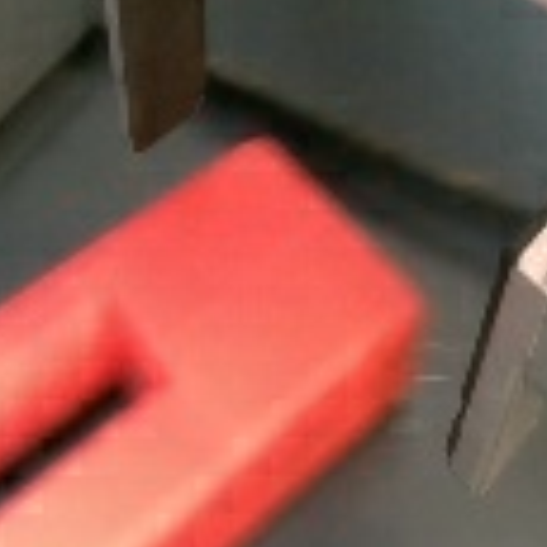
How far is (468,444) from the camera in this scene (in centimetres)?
13.6

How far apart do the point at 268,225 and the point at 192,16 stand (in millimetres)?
38

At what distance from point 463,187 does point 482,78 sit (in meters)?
0.021

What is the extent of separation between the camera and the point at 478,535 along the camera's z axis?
6.04 inches

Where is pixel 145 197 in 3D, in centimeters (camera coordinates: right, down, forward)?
(-3.6, -1.5, 21.0)

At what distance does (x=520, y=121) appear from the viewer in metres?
0.193

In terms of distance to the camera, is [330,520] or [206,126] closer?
[330,520]

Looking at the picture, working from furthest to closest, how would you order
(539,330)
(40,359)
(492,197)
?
(492,197) → (40,359) → (539,330)

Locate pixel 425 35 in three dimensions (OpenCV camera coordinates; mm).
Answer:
(40, -46, 203)

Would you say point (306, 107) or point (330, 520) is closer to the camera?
point (330, 520)

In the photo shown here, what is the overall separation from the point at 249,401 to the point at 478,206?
0.285 ft

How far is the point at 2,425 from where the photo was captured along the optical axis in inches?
5.83

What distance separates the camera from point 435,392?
17.4 cm

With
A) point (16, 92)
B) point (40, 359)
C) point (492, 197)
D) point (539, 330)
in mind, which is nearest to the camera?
point (539, 330)

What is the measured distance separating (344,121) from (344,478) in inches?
3.16

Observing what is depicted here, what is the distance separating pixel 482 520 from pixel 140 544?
74 mm

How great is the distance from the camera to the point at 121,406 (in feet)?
0.557

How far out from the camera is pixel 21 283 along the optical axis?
192 millimetres

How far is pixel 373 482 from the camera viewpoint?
160mm

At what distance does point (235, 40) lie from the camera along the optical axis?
222 mm

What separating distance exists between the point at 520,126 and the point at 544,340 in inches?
3.44

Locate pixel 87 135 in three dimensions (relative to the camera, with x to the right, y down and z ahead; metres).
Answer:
(-0.055, -0.030, 0.225)
